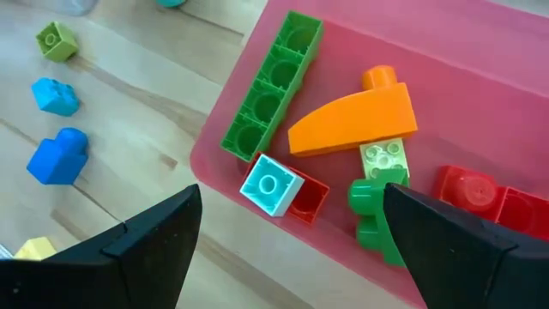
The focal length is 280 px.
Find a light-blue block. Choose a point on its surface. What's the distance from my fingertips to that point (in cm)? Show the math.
Where the fingertips would meet: at (300, 200), depth ≈ 10.9 cm
Light-blue block: at (270, 185), depth ≈ 19.9 cm
Ahead = object depth − fingertip depth = 19.9 − 10.9 = 9.0 cm
Right of the fingertips ≈ -1.2 cm
Down from the fingertips ≈ 0.5 cm
Straight-line distance = √(ahead² + right² + down²) = √(9.0² + (-1.2)² + 0.5²) = 9.1 cm
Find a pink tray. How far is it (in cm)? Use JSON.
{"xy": [480, 102], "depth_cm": 22.3}
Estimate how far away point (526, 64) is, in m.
0.216
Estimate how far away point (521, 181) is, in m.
0.210
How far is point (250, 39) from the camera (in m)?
0.278
